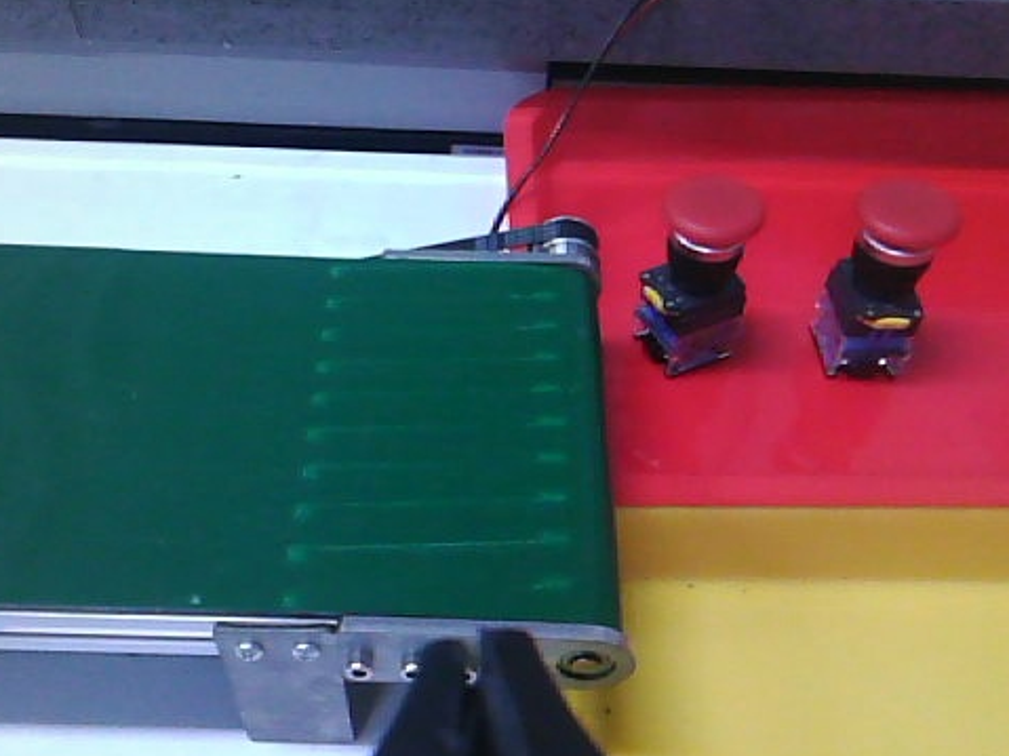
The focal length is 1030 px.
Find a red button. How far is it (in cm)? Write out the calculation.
Position in the image: (717, 211)
Edges: (666, 212), (763, 212)
Size in the image = 763 − 666 = 97 px
Actual size ≈ 3.5 cm
Distance from the camera = focal length × actual size ÷ size in the image = 1030 × 3.5 ÷ 97 = 37.2 cm
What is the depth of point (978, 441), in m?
0.409
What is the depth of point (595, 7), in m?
0.465
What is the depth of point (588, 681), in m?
0.290
